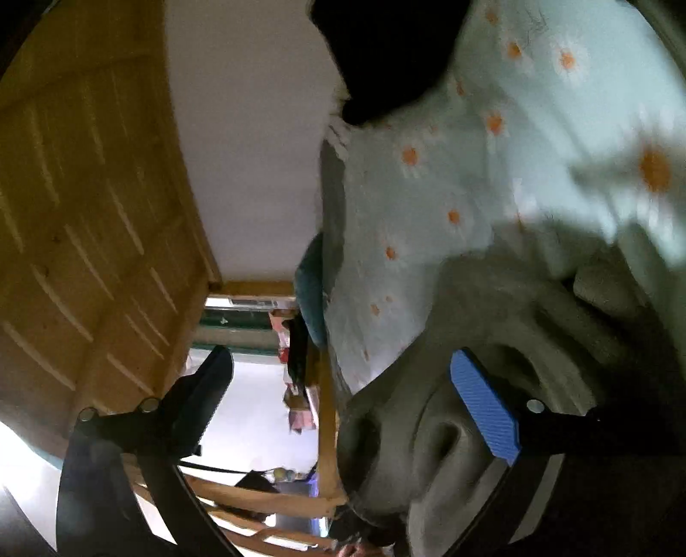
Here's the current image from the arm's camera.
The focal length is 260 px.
Q1. what is distance of the spot at pixel (170, 268) to the camera
[A] 0.589 metres [B] 1.030 metres [C] 1.800 metres [D] 3.146 metres
A1. B

Q2. What is the depth value of the spot at pixel (267, 444)?
[A] 1.954 metres [B] 1.190 metres
A2. A

Q3. Give me the depth of the spot at pixel (183, 224).
[A] 0.463 metres [B] 1.108 metres [C] 0.717 metres
A3. B

Q4. What depth would a depth sensor at the camera report for the spot at pixel (198, 214)?
[A] 0.639 metres [B] 1.161 metres
A4. B

